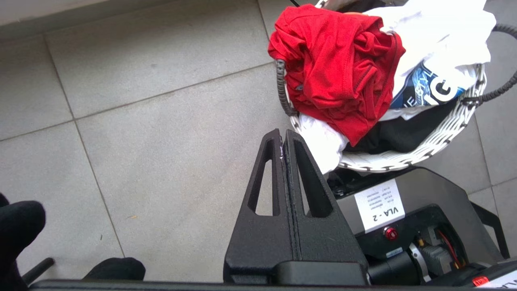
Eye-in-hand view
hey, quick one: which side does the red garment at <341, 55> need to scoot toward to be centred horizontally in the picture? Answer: left
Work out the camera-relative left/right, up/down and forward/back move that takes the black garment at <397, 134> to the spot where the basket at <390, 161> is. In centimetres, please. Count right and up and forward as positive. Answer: -1.5, -5.2, -0.1
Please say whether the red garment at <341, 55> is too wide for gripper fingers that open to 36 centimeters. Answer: No
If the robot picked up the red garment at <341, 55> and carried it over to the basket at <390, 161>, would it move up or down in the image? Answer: down
